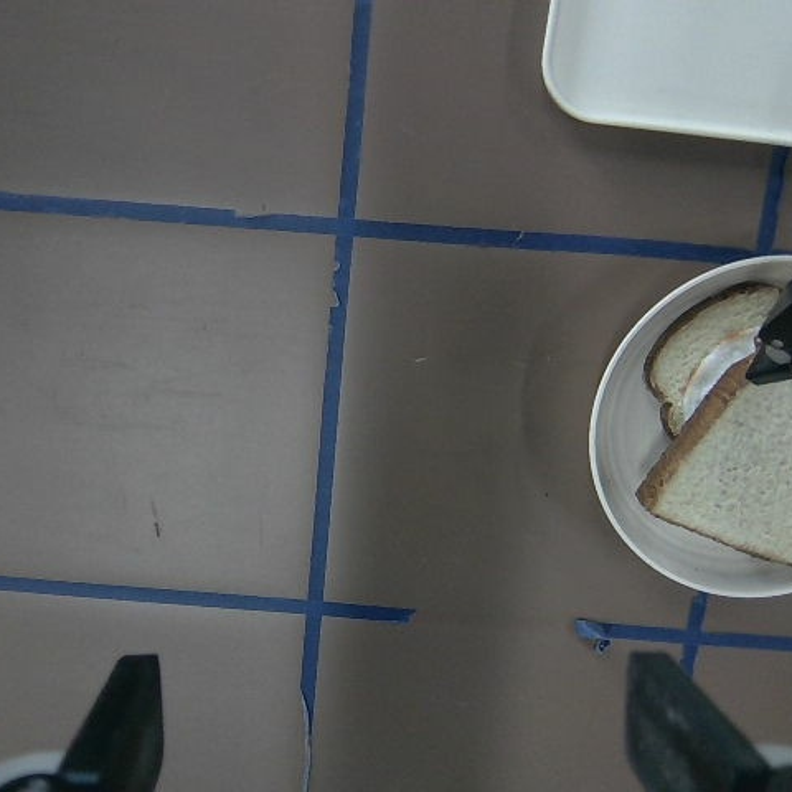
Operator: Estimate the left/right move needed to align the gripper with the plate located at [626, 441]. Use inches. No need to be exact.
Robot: right by 6
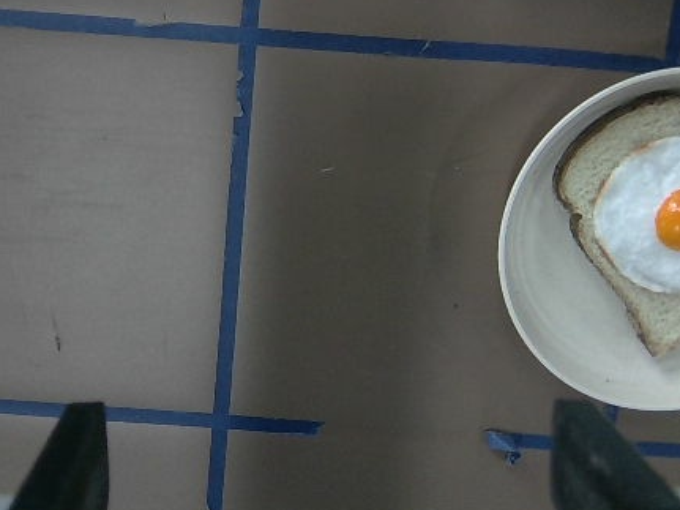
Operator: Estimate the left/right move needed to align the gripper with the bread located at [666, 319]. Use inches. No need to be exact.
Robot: right by 9
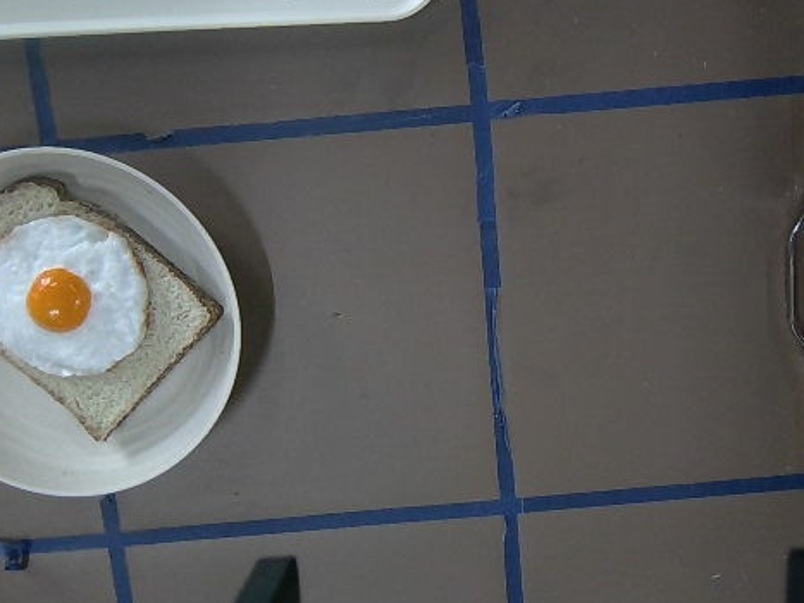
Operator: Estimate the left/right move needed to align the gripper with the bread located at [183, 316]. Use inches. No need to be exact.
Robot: left by 7
